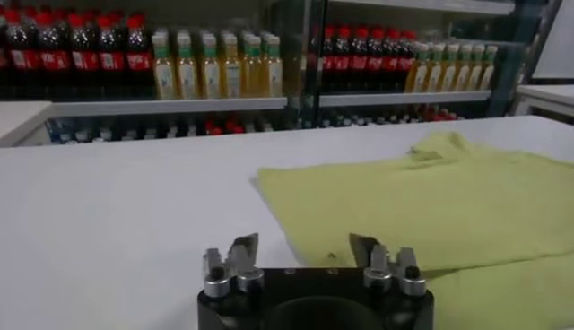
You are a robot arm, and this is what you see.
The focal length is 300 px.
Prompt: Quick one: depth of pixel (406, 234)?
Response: 31.4cm

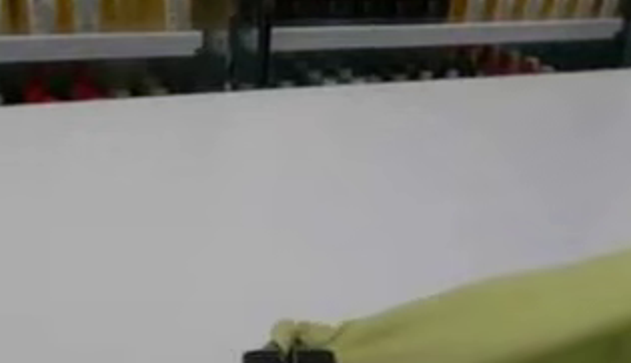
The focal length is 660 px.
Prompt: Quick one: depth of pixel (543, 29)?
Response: 142.6cm

